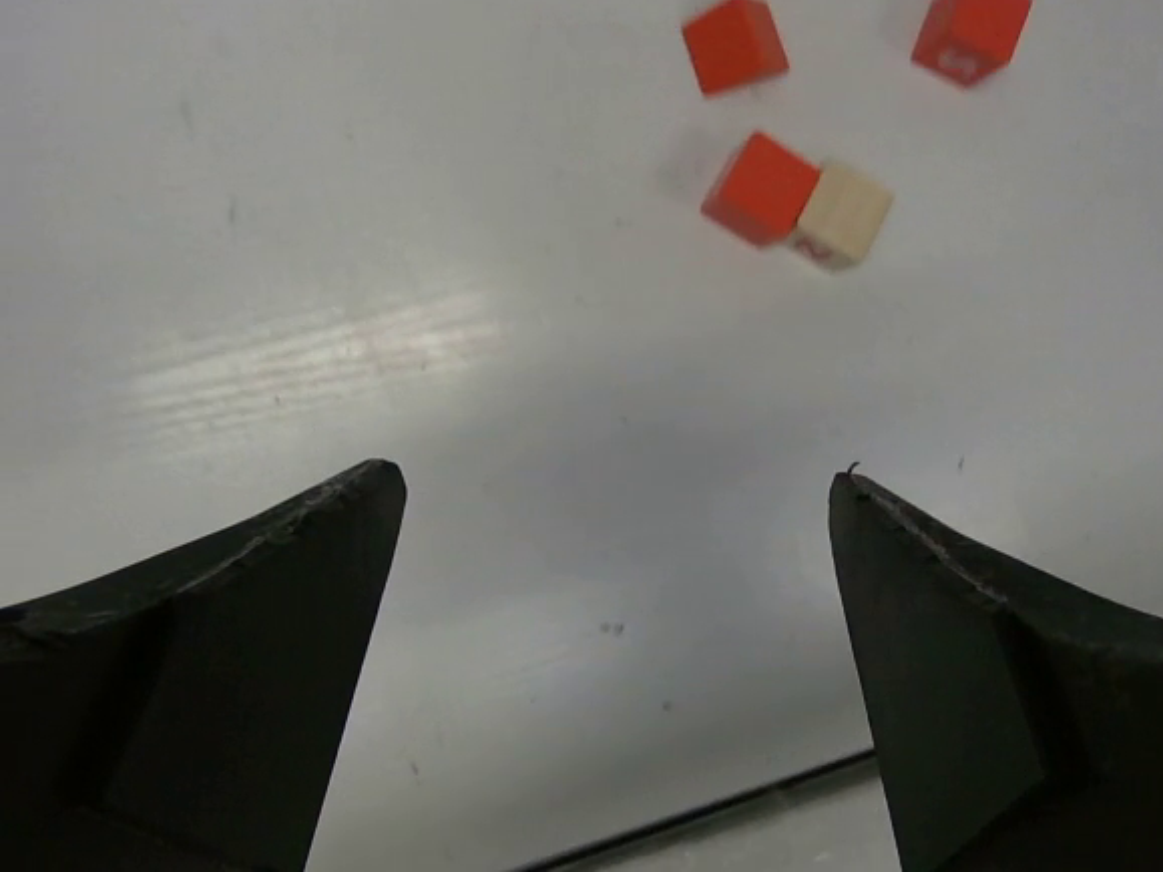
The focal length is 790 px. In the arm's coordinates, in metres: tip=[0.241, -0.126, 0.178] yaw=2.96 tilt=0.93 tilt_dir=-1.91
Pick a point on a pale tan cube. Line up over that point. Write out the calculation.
Pale tan cube: pixel (840, 220)
Spot straight below the gripper: (544, 453)
Gap right in the image ≈ 0.107 m
Gap up in the image ≈ 0.089 m
Image right, in the arm's axes = (cos(yaw), sin(yaw)) = (cos(2.96), sin(2.96)) = (-0.984, 0.181)
Image up, in the arm's axes = (-sin(yaw), cos(yaw)) = (-0.181, -0.984)
Move = gap right × image right + gap up × image up = 0.107 × (-0.984, 0.181) + 0.089 × (-0.181, -0.984) = (-0.121, -0.068) m
Goal = tip + move = (0.241, -0.126) + (-0.121, -0.068) = (0.120, -0.194) m
Distance to move = √((-0.121)² + (-0.068)²) = 0.139 m
Lined up before the move (within 0.02 m)? 0.139 ≥ 0.02, so no
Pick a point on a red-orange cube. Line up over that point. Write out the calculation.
Red-orange cube: pixel (971, 33)
Spot straight below the gripper: (544, 453)
Gap right in the image ≈ 0.159 m
Gap up in the image ≈ 0.164 m
Image right, in the arm's axes = (cos(yaw), sin(yaw)) = (cos(2.96), sin(2.96)) = (-0.984, 0.181)
Image up, in the arm's axes = (-sin(yaw), cos(yaw)) = (-0.181, -0.984)
Move = gap right × image right + gap up × image up = 0.159 × (-0.984, 0.181) + 0.164 × (-0.181, -0.984) = (-0.186, -0.133) m
Goal = tip + move = (0.241, -0.126) + (-0.186, -0.133) = (0.055, -0.259) m
Distance to move = √((-0.186)² + (-0.133)²) = 0.229 m
Lined up before the move (within 0.02 m)? 0.229 ≥ 0.02, so no
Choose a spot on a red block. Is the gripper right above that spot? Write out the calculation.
Red block: pixel (734, 43)
Spot straight below the gripper: (544, 453)
Gap right in the image ≈ 0.068 m
Gap up in the image ≈ 0.158 m
Image right, in the arm's axes = (cos(yaw), sin(yaw)) = (cos(2.96), sin(2.96)) = (-0.984, 0.181)
Image up, in the arm's axes = (-sin(yaw), cos(yaw)) = (-0.181, -0.984)
Move = gap right × image right + gap up × image up = 0.068 × (-0.984, 0.181) + 0.158 × (-0.181, -0.984) = (-0.096, -0.143) m
Goal = tip + move = (0.241, -0.126) + (-0.096, -0.143) = (0.145, -0.269) m
Distance to move = √((-0.096)² + (-0.143)²) = 0.172 m
Lined up (within 0.02 m)? 0.172 ≥ 0.02, so no
